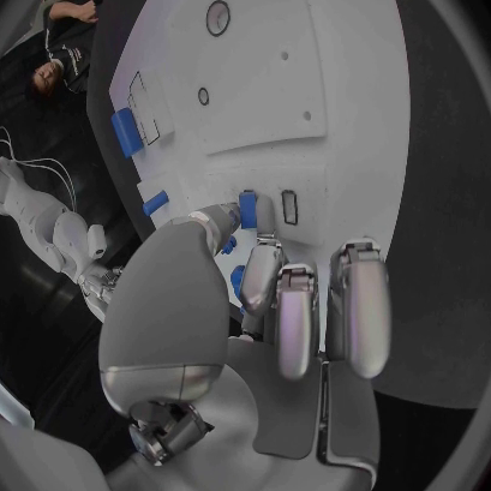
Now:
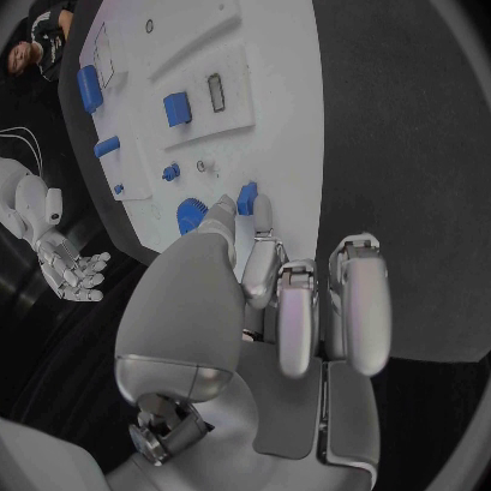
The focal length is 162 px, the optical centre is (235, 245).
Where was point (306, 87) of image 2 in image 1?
[377, 226]
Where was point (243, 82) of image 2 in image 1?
[320, 209]
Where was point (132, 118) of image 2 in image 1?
[182, 178]
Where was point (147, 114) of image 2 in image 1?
[201, 183]
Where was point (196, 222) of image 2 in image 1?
hidden
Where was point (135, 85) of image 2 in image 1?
[184, 148]
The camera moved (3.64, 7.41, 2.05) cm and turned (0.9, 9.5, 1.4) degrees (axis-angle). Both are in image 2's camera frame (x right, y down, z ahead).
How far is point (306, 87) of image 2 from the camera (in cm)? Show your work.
Match in image 1: (377, 226)
Lens distortion: too large to triangulate
Depth by eye ≈ 8.3 cm
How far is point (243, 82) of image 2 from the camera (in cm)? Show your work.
Match in image 1: (320, 209)
Lens distortion: too large to triangulate
Depth by eye ≈ 9.4 cm
